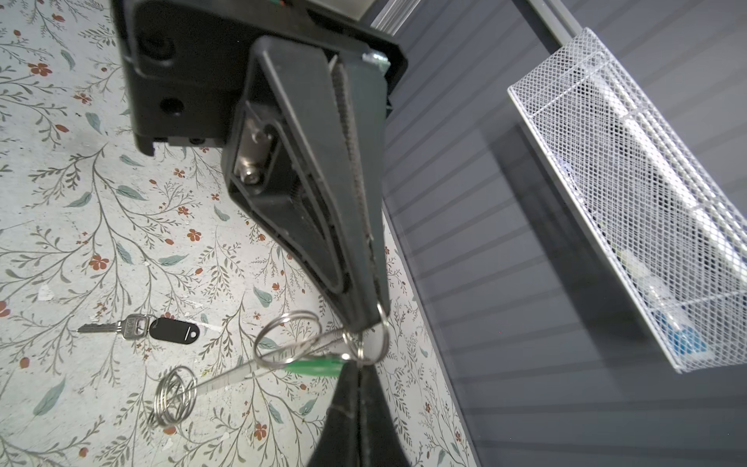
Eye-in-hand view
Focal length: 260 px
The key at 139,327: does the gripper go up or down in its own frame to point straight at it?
Down.
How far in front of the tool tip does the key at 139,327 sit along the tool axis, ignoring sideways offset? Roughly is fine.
Roughly 6 inches.
